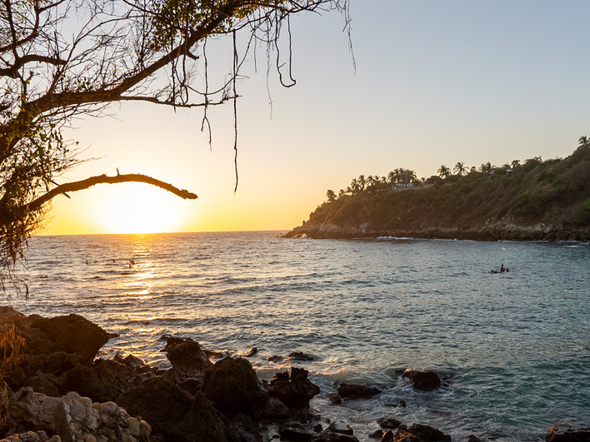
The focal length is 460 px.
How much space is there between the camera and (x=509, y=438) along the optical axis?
34.0 feet

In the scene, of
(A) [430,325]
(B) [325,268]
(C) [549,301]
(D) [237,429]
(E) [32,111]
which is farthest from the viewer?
(B) [325,268]

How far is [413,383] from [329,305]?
50.0 ft

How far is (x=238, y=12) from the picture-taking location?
4.93 meters

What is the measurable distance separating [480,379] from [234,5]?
13.7 m

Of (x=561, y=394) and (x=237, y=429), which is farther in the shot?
(x=561, y=394)

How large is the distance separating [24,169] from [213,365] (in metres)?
8.74

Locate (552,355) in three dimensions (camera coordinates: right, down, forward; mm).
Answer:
(9505, 5030, 16550)

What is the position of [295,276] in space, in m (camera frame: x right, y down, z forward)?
(0.09, 5.72, 45.75)

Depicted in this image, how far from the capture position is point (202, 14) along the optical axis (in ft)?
16.5

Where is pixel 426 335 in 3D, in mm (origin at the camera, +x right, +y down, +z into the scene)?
(5964, 5272, 20499)

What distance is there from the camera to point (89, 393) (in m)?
10.4

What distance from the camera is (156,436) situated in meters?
8.30

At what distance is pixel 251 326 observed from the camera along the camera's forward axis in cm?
2394

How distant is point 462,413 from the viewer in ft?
39.4

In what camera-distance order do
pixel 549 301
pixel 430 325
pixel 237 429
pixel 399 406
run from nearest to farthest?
pixel 237 429, pixel 399 406, pixel 430 325, pixel 549 301

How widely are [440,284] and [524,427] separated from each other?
1059 inches

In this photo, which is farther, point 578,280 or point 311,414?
point 578,280

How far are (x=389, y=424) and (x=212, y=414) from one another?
181 inches

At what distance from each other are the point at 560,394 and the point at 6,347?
45.3 feet

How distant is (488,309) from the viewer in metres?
26.0

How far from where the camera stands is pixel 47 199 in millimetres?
5722

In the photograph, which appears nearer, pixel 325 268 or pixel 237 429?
pixel 237 429
